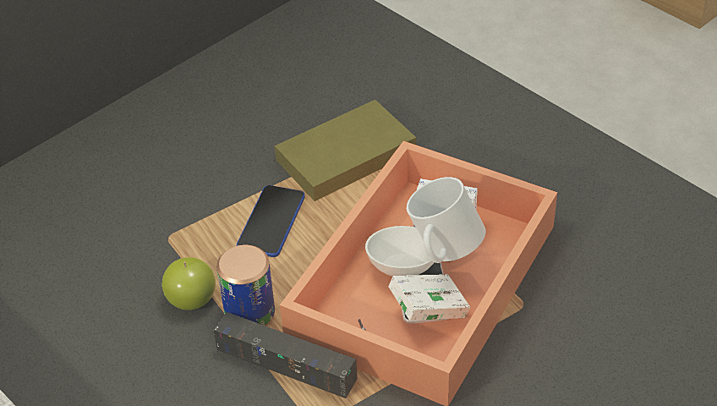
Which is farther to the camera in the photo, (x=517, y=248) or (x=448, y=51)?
(x=448, y=51)

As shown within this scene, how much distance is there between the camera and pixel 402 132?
200.9 centimetres

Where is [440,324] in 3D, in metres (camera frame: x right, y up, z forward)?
(0.119, -0.175, 1.758)

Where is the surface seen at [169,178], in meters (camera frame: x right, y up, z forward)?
(-0.309, 0.041, 1.998)

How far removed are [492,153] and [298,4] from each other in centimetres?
54.6

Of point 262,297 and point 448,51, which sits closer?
point 262,297

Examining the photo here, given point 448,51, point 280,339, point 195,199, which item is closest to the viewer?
point 280,339

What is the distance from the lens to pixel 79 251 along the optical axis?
188.7cm

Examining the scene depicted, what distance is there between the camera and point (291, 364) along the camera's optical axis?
1.679 m

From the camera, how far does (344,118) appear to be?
203.7 cm

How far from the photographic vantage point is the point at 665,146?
9.590 feet

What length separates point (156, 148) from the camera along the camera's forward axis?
6.727 feet

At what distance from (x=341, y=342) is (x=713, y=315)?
1.772 feet

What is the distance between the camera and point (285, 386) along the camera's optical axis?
5.551 ft

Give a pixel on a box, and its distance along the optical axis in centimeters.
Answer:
(342,149), 198.4 centimeters

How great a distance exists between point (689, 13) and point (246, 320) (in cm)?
195.4

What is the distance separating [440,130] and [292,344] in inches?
21.34

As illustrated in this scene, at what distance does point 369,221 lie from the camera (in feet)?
6.145
